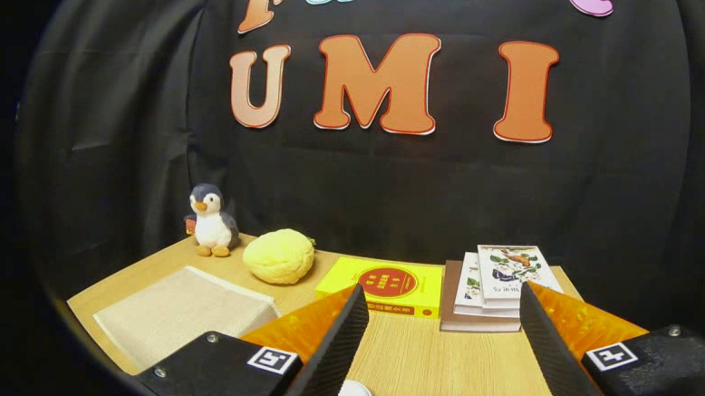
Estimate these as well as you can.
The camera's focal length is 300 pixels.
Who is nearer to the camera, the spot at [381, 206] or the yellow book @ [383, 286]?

yellow book @ [383, 286]

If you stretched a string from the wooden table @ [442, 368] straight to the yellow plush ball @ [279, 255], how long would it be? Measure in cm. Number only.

43.0

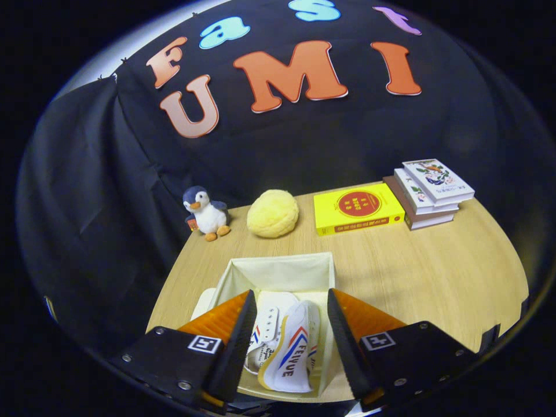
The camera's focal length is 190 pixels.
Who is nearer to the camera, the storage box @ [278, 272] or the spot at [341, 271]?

storage box @ [278, 272]

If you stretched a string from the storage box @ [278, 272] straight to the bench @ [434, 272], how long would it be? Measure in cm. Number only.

35.5

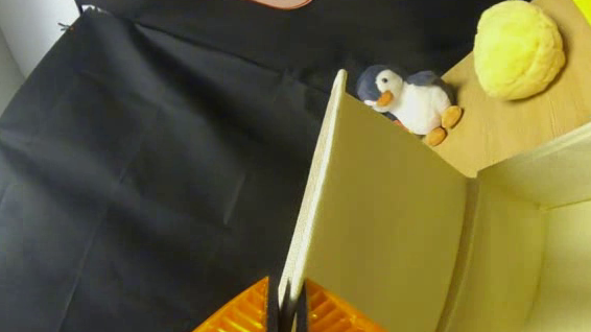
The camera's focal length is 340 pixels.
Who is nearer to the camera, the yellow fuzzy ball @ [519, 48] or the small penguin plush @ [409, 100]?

yellow fuzzy ball

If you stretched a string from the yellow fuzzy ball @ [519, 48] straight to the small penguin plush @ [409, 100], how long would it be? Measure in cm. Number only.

28.2

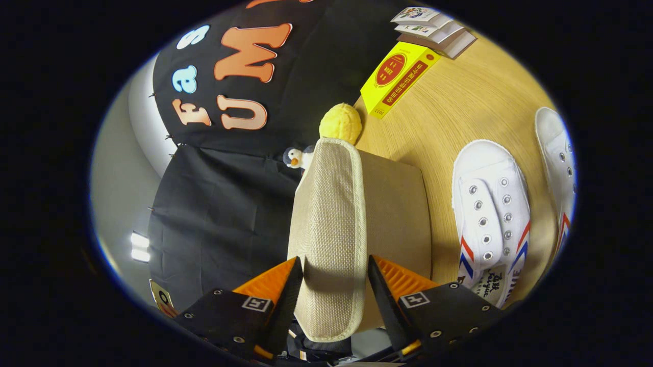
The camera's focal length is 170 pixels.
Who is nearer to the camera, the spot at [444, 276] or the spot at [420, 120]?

spot at [444, 276]

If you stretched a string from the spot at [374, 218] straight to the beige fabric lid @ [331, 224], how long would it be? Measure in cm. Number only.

5.6

